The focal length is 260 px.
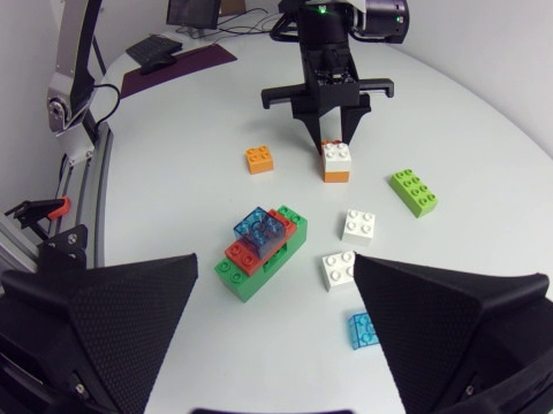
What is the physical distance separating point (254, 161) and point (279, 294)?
0.574ft

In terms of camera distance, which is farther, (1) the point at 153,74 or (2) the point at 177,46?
(2) the point at 177,46

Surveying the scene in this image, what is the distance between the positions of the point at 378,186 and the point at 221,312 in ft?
0.795

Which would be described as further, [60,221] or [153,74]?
[153,74]

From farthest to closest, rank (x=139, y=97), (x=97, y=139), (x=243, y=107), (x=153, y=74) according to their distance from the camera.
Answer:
(x=153, y=74) → (x=139, y=97) → (x=243, y=107) → (x=97, y=139)

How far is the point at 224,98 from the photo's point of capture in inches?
19.66

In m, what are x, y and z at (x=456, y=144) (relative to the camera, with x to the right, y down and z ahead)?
(0.319, -0.107, 0.375)

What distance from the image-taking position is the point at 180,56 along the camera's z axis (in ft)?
2.412

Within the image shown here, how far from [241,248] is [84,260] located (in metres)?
0.180

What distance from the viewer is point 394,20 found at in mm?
198

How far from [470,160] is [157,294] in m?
0.468

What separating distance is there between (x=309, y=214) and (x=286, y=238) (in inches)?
3.08

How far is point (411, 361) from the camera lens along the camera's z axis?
0.212 ft

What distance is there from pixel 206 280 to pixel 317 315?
0.383 feet

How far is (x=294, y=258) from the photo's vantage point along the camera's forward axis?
270 mm

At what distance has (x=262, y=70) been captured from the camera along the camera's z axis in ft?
1.920

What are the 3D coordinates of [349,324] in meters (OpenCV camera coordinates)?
(0.068, 0.111, 0.221)

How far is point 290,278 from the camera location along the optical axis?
0.256 meters

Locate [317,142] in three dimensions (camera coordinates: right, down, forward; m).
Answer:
(0.053, -0.084, 0.331)

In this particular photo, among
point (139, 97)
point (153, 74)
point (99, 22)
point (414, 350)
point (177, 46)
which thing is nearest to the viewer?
point (414, 350)

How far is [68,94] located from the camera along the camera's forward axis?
281 mm

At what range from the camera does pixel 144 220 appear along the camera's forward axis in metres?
0.311

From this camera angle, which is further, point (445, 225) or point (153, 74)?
point (153, 74)
